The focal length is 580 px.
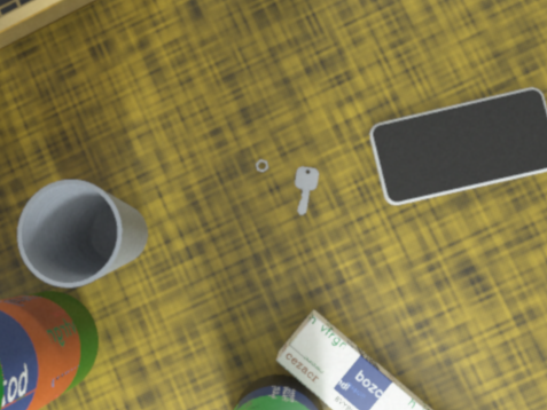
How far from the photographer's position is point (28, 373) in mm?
375

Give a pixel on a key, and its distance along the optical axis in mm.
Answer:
(305, 186), 493 mm

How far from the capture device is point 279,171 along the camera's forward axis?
498 millimetres

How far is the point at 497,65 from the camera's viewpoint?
0.49 m

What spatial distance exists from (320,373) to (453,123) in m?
0.23

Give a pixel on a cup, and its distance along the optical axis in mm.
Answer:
[78, 234], 481 mm

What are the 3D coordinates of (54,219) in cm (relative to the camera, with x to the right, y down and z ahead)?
(-16.7, 1.1, 44.1)

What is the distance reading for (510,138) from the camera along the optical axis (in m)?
0.48

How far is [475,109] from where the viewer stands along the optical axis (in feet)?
1.58

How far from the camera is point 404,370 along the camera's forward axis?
0.48 m

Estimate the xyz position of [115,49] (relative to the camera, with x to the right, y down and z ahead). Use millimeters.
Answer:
(-142, -139, 514)

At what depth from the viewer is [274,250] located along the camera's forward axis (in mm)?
495

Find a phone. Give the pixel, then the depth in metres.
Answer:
[465, 146], 0.482 metres

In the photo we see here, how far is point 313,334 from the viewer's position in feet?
1.48
